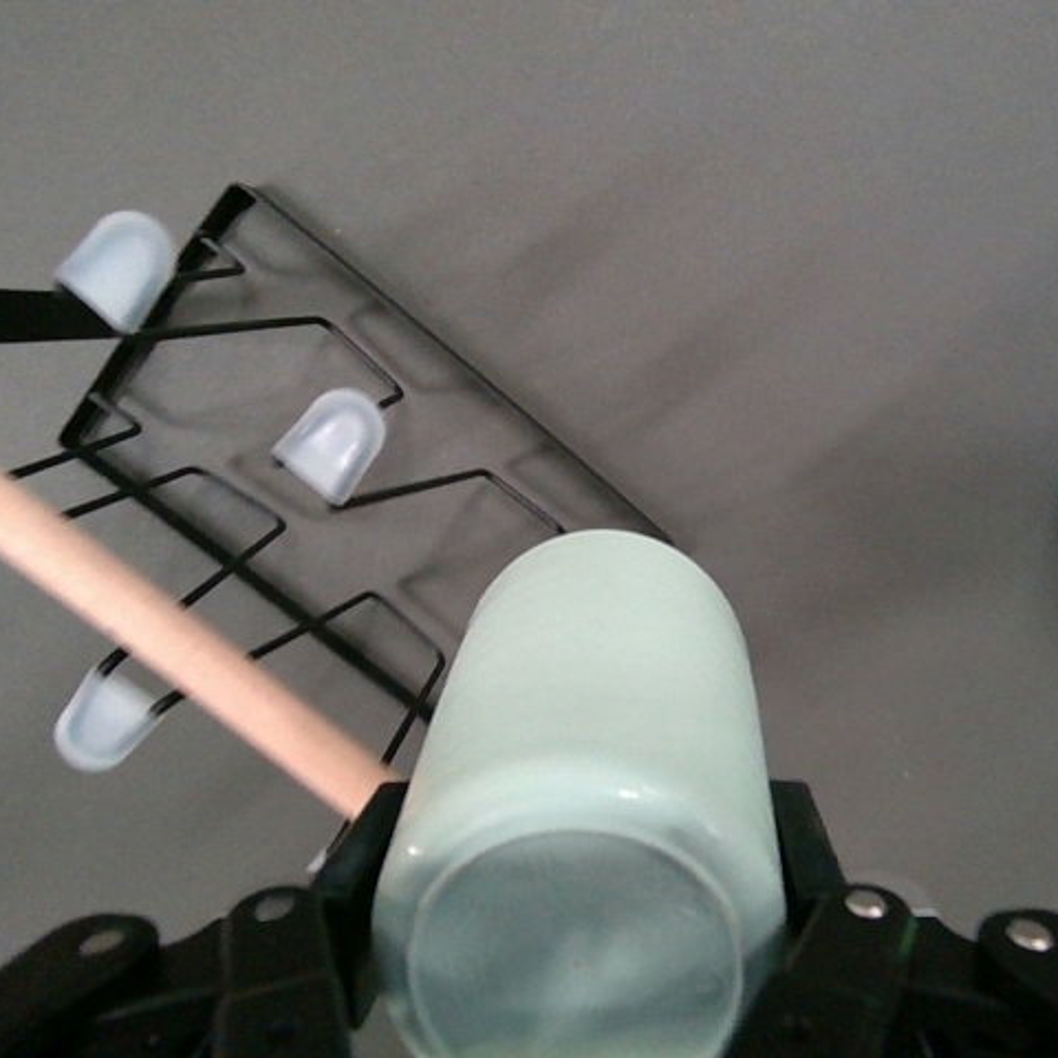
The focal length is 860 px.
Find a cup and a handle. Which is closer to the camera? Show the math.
Cup: at (578, 893), depth ≈ 11.3 cm
Handle: at (56, 556), depth ≈ 18.1 cm
Depths: 11.3 < 18.1
Closer to the camera: cup
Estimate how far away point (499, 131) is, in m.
0.33
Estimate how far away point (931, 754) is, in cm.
39.4
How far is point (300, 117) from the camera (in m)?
0.33
